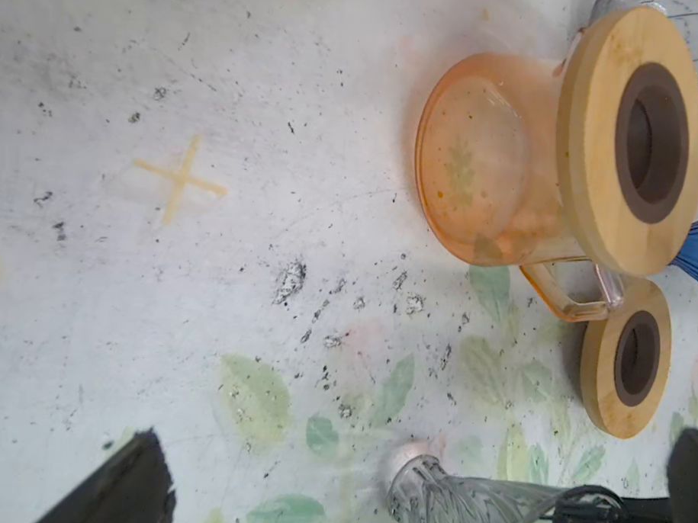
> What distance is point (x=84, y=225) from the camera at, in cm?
Approximately 18.5 cm.
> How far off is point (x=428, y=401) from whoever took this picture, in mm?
Approximately 279 mm.
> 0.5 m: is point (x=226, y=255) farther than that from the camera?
No.
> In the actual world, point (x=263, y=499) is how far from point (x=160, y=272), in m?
Approximately 0.101 m.
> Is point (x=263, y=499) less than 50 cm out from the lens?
Yes.
